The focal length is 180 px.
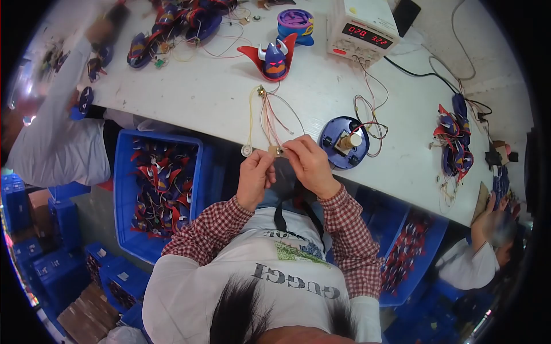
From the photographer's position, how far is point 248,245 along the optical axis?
26.4 cm

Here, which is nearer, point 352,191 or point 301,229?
point 301,229

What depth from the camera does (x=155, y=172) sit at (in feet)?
1.837

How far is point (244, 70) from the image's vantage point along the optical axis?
0.356 metres

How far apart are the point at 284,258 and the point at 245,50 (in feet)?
1.290

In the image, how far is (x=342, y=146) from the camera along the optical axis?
34.0 cm

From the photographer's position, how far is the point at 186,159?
0.636m

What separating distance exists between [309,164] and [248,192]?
4.94 inches

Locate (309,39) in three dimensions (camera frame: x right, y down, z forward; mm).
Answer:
(100, -326, 335)

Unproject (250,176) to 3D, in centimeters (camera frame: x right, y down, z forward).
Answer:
(-3.5, 0.9, 34.1)

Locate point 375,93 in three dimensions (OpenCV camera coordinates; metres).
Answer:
(0.270, -0.199, 0.355)

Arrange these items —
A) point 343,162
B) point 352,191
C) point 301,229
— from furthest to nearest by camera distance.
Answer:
point 352,191 → point 301,229 → point 343,162

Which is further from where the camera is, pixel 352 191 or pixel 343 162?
pixel 352 191

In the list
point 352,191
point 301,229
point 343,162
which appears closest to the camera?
point 343,162

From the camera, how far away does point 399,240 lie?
1.976ft

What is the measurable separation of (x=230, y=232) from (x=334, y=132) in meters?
0.307

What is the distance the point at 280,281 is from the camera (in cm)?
21.7

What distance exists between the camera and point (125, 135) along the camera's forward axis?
53.5 cm

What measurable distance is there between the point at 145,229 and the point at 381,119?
944mm

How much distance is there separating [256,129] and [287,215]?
22.8 centimetres

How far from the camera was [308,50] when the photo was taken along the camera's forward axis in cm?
35.2

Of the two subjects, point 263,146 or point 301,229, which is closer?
point 263,146

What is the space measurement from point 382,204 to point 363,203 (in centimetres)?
10.3
